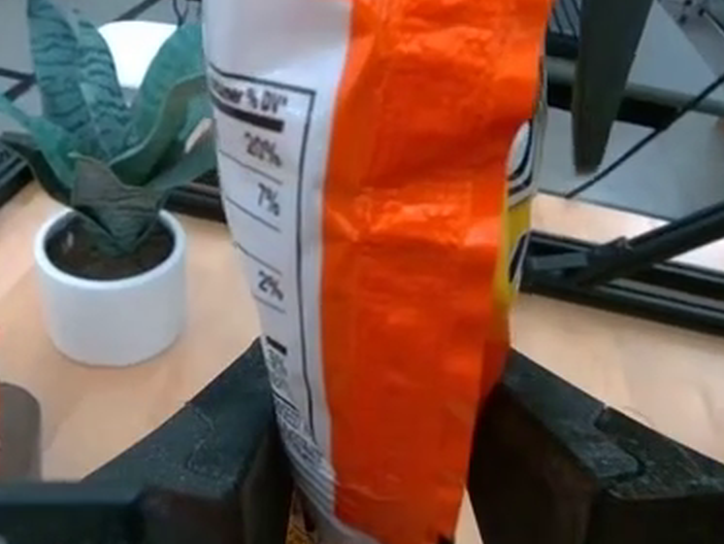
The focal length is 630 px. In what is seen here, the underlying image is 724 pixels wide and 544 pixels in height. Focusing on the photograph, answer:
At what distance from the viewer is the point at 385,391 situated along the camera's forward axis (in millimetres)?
66

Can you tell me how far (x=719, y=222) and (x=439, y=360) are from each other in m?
0.519

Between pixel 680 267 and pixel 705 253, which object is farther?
pixel 705 253

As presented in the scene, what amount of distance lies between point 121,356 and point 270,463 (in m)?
0.377

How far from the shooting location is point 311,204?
0.196 ft

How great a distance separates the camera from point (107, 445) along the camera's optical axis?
0.375 meters

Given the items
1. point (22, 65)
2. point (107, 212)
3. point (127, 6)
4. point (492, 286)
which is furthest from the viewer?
point (127, 6)

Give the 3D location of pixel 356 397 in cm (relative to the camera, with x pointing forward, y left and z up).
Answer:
(6.7, 0.1, -1.3)

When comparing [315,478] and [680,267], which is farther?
[680,267]

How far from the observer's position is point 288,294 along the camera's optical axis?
0.065m

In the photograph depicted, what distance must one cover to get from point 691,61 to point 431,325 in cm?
106.3

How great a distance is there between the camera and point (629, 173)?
2.641m

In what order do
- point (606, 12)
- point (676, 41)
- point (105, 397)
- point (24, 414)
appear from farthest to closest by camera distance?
point (676, 41) → point (105, 397) → point (24, 414) → point (606, 12)

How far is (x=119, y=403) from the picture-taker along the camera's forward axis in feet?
1.311

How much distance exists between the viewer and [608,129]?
0.121 meters

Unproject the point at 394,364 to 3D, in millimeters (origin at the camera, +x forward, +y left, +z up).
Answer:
(64, -3, -9)

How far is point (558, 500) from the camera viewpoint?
0.226ft

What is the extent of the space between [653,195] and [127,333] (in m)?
2.509

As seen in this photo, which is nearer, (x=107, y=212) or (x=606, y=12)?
(x=606, y=12)

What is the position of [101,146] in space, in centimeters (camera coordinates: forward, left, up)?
(37.3, 15.9, 7.7)

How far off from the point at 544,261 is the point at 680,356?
13.2cm

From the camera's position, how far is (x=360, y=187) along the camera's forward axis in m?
0.058
